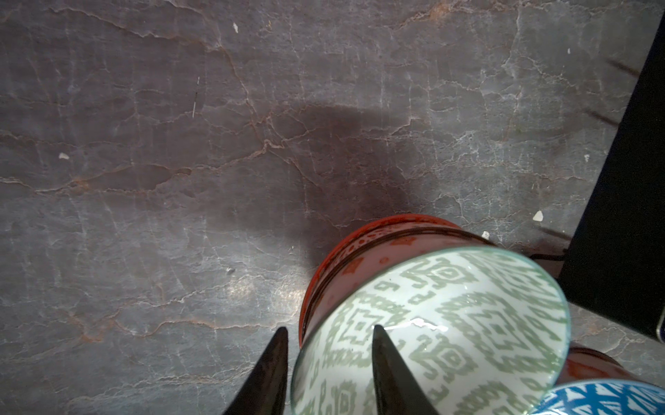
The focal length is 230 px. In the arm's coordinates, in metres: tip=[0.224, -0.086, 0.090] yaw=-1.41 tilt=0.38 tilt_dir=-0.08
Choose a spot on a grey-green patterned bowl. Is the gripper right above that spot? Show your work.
Grey-green patterned bowl: pixel (469, 309)
Going straight down, the gripper lands at: (317, 266)
Gap right in the picture ≈ 0.078 m
Gap up in the picture ≈ -0.004 m
Picture right, in the arm's axes = (cos(yaw), sin(yaw)) = (cos(-1.41), sin(-1.41)) = (0.160, -0.987)
Picture up, in the arm's axes = (-sin(yaw), cos(yaw)) = (0.987, 0.160)
Move = gap right × picture right + gap up × picture up = 0.078 × (0.160, -0.987) + (-0.004) × (0.987, 0.160) = (0.009, -0.078) m
Target = tip + move = (0.224, -0.086) + (0.009, -0.078) = (0.233, -0.164) m
Distance to move = √(0.009² + (-0.078)²) = 0.079 m
Lined up (within 0.02 m)? 0.079 ≥ 0.02, so no
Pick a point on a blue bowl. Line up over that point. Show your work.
Blue bowl: pixel (587, 399)
Going straight down, the gripper lands at: (317, 266)
Gap right in the picture ≈ 0.133 m
Gap up in the picture ≈ -0.044 m
Picture right, in the arm's axes = (cos(yaw), sin(yaw)) = (cos(-1.41), sin(-1.41)) = (0.160, -0.987)
Picture up, in the arm's axes = (-sin(yaw), cos(yaw)) = (0.987, 0.160)
Move = gap right × picture right + gap up × picture up = 0.133 × (0.160, -0.987) + (-0.044) × (0.987, 0.160) = (-0.022, -0.138) m
Target = tip + move = (0.224, -0.086) + (-0.022, -0.138) = (0.202, -0.224) m
Distance to move = √((-0.022)² + (-0.138)²) = 0.140 m
Lined up already (within 0.02 m)? 0.140 ≥ 0.02, so no
